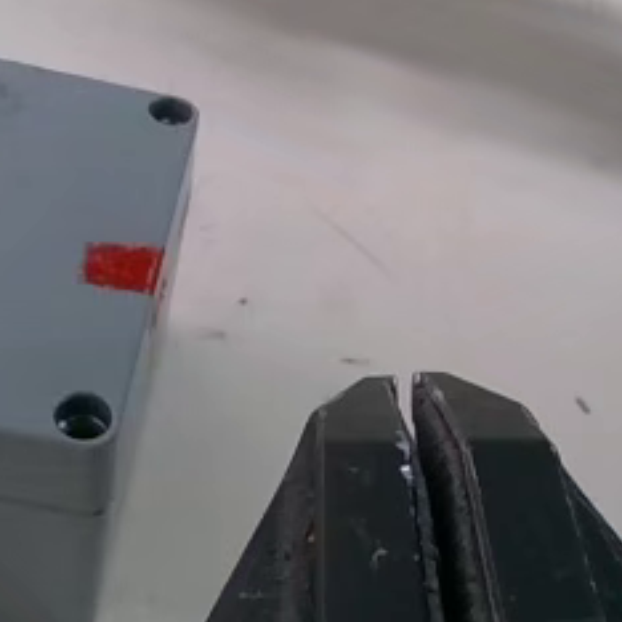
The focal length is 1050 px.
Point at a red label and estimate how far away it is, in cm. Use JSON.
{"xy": [120, 267], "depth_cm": 15.4}
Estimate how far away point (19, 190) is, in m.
0.160
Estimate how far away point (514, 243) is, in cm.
26.0
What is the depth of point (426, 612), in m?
0.065
